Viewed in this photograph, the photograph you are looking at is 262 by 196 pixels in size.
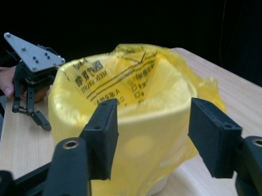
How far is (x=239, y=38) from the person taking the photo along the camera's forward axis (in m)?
1.340

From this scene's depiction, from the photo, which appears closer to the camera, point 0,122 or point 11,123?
point 11,123

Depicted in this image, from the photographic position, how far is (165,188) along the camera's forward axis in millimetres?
245

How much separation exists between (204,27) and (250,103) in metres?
1.212

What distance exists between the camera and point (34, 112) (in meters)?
0.319

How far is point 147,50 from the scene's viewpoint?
0.213 m

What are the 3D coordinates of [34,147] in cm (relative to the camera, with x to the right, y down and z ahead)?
(-16.4, 8.4, 30.6)

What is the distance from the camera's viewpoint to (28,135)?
328 millimetres

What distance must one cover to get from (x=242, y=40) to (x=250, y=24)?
119 mm

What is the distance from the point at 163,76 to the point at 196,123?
0.117 m

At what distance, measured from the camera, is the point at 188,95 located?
16.1 centimetres

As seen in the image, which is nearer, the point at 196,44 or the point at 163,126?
the point at 163,126

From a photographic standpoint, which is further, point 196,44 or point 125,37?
point 196,44

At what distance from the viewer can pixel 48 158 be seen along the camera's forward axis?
288 millimetres

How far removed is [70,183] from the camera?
49 millimetres

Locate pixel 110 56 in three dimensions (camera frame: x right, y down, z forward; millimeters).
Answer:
(-25, -50, 217)

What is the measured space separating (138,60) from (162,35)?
129.5cm
